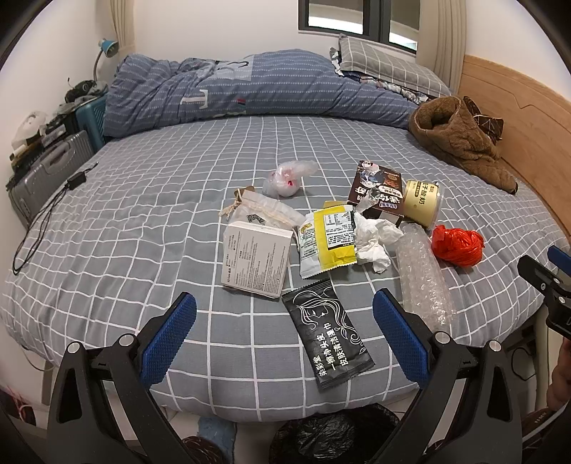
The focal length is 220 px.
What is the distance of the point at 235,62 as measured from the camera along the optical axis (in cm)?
75.3

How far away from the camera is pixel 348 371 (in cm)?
18.6

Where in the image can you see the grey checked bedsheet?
(143, 214)

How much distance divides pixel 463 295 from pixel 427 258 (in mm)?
110

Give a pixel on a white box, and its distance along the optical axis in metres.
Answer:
[255, 259], 0.232 metres

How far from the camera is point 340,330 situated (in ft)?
0.690

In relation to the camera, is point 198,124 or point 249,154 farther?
point 198,124

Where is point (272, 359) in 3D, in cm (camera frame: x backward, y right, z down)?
(-19.7, -1.1, 12.6)

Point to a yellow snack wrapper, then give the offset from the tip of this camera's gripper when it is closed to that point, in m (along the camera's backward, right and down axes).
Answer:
[328, 241], offset (-0.137, 0.056, -0.027)

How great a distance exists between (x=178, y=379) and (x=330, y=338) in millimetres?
168

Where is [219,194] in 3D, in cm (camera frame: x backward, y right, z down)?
(-39.3, -11.9, -7.5)

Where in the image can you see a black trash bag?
[332,435]

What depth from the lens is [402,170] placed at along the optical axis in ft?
1.658

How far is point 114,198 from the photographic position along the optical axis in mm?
395

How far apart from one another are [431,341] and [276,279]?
18.2 centimetres

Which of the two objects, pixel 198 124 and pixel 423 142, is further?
pixel 198 124

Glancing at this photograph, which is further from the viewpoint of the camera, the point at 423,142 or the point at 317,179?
the point at 423,142

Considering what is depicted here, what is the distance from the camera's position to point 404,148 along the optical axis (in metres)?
0.640

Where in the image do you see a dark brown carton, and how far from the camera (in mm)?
(378, 195), 321 mm

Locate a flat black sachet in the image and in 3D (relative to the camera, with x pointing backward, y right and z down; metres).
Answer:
(327, 337), at (-0.206, 0.045, 0.106)

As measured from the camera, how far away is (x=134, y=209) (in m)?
0.361

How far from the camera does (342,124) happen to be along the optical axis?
2.569ft

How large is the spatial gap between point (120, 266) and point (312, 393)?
0.308m
